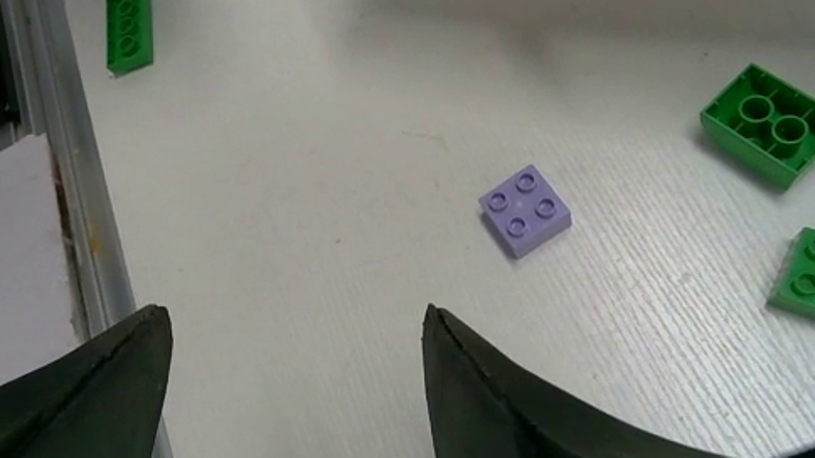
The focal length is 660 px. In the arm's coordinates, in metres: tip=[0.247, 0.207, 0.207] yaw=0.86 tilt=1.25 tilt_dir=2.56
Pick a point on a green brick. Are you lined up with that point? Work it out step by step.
Green brick: pixel (773, 128)
Spot straight below the gripper: (451, 407)
Gap right in the picture ≈ 0.152 m
Gap up in the picture ≈ 0.111 m
Picture right, in the arm's axes = (cos(yaw), sin(yaw)) = (cos(0.86), sin(0.86)) = (0.652, 0.758)
Picture up, in the arm's axes = (-sin(yaw), cos(yaw)) = (-0.758, 0.652)
Move = gap right × picture right + gap up × picture up = 0.152 × (0.652, 0.758) + 0.111 × (-0.758, 0.652) = (0.015, 0.188) m
Target = tip + move = (0.247, 0.207) + (0.015, 0.188) = (0.262, 0.395) m
Distance to move = √(0.015² + 0.188²) = 0.189 m
Lined up (within 0.02 m)? 0.189 ≥ 0.02, so no
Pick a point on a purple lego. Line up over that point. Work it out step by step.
Purple lego: pixel (522, 206)
Spot straight below the gripper: (451, 407)
Gap right in the picture ≈ 0.044 m
Gap up in the picture ≈ 0.090 m
Picture right, in the arm's axes = (cos(yaw), sin(yaw)) = (cos(0.86), sin(0.86)) = (0.652, 0.758)
Picture up, in the arm's axes = (-sin(yaw), cos(yaw)) = (-0.758, 0.652)
Move = gap right × picture right + gap up × picture up = 0.044 × (0.652, 0.758) + 0.090 × (-0.758, 0.652) = (-0.040, 0.092) m
Target = tip + move = (0.247, 0.207) + (-0.040, 0.092) = (0.207, 0.299) m
Distance to move = √((-0.040)² + 0.092²) = 0.100 m
Lined up already (within 0.02 m)? 0.100 ≥ 0.02, so no
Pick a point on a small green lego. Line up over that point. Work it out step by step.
Small green lego: pixel (130, 46)
Spot straight below the gripper: (451, 407)
Gap right in the picture ≈ -0.207 m
Gap up in the picture ≈ 0.249 m
Picture right, in the arm's axes = (cos(yaw), sin(yaw)) = (cos(0.86), sin(0.86)) = (0.652, 0.758)
Picture up, in the arm's axes = (-sin(yaw), cos(yaw)) = (-0.758, 0.652)
Move = gap right × picture right + gap up × picture up = -0.207 × (0.652, 0.758) + 0.249 × (-0.758, 0.652) = (-0.324, 0.005) m
Target = tip + move = (0.247, 0.207) + (-0.324, 0.005) = (-0.077, 0.212) m
Distance to move = √((-0.324)² + 0.005²) = 0.324 m
Lined up already (within 0.02 m)? 0.324 ≥ 0.02, so no
